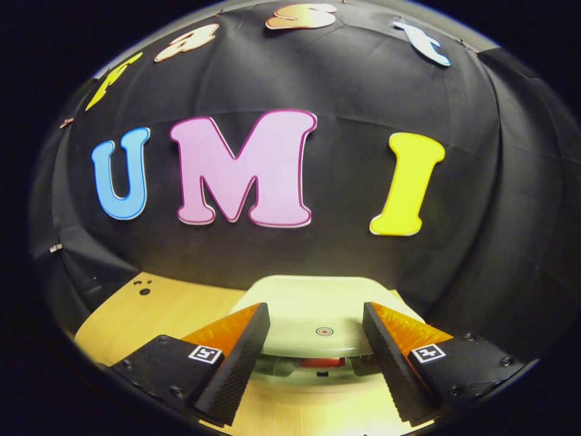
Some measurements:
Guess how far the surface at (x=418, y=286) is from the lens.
21.1 in
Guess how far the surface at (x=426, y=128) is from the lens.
13.4 in
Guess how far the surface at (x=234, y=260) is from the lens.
21.0 in
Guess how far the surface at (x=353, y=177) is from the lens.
16.2 in
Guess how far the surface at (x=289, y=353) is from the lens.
4.8 in
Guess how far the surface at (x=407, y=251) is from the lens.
18.9 in
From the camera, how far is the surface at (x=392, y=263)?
19.7 in
